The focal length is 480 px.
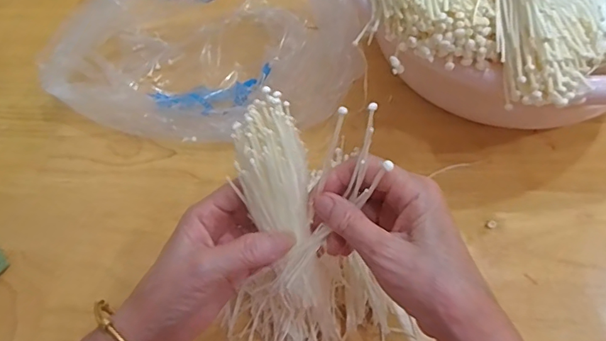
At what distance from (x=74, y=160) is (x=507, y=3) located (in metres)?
0.41

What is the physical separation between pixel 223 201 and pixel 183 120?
0.16m

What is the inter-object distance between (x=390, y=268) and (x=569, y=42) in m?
0.20

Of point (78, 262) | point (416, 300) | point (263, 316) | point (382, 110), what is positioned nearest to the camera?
point (416, 300)

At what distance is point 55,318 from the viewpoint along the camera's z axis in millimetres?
396

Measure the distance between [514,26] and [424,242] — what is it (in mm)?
162

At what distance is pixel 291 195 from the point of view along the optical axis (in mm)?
317

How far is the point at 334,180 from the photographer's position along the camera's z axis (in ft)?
1.02

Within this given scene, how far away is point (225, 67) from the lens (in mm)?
501

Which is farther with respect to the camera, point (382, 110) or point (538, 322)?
point (382, 110)

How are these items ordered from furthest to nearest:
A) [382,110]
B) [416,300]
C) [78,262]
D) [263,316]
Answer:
1. [382,110]
2. [78,262]
3. [263,316]
4. [416,300]

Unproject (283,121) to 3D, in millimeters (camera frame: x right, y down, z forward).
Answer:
(-14, -33, 315)

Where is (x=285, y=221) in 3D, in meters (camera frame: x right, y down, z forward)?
(-0.012, 0.032, 0.317)

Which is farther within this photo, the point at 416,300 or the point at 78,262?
the point at 78,262

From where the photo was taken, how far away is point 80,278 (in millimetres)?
411

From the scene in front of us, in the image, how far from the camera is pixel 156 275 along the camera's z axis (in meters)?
0.31

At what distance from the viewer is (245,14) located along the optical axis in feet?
1.67

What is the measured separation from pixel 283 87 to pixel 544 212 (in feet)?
0.84

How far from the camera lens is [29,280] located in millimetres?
414

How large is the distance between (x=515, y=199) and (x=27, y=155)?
47.2 centimetres

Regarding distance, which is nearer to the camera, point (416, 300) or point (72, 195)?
point (416, 300)

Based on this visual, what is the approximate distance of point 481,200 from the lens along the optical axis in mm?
443

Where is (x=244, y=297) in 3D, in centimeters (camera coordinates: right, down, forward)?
(-4.8, 9.8, 38.6)
